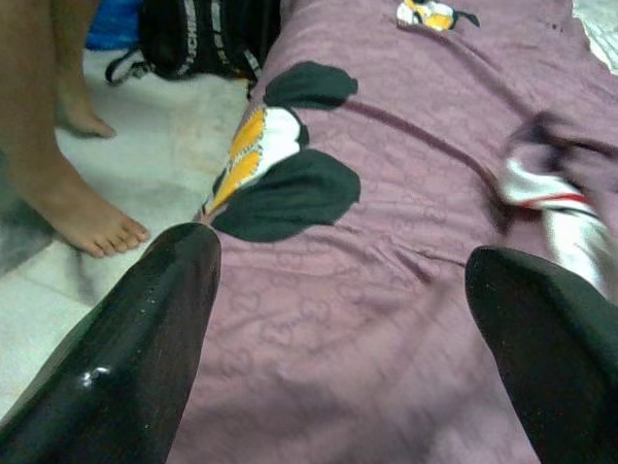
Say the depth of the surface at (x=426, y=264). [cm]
24.7 cm

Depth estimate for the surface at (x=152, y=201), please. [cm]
82.5 cm

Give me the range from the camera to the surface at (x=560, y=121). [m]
0.276 m

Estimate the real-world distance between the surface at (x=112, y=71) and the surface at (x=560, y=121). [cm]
103.0 cm

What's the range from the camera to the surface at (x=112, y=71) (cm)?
101.5 cm

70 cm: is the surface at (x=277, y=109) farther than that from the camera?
Nope

